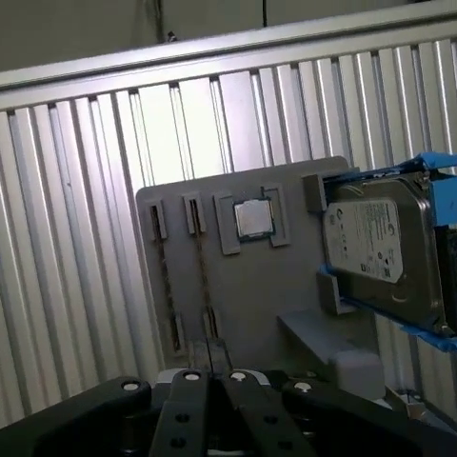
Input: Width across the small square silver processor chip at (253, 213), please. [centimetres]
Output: 3.4 cm.
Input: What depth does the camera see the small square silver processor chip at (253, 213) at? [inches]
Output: 13.7 in.
